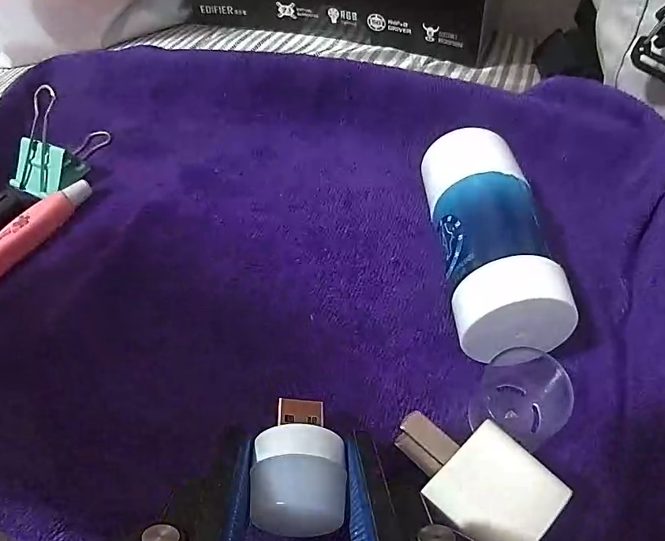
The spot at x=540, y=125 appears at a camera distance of 17.9 cm.
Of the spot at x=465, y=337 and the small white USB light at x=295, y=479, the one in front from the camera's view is the small white USB light at x=295, y=479.
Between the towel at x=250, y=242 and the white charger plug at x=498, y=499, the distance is 12.3 cm.
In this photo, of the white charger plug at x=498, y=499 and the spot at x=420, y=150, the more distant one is the spot at x=420, y=150.
